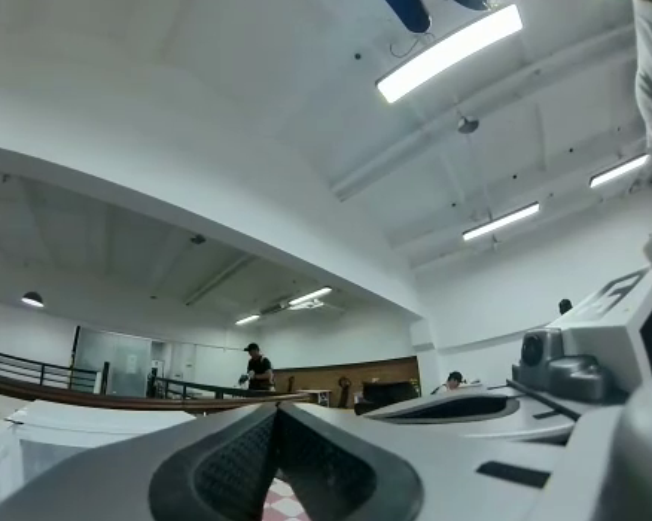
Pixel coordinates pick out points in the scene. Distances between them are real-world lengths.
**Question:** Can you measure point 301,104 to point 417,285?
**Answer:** Approximately 3.96 m

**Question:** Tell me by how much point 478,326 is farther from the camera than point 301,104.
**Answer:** Approximately 1.75 m

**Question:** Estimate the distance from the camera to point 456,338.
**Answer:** Approximately 4.10 m

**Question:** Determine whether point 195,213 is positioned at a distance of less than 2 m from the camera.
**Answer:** Yes

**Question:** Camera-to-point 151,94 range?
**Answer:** Approximately 1.35 m

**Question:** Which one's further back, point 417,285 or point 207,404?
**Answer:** Point 417,285

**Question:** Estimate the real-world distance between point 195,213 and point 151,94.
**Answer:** Approximately 1.28 m

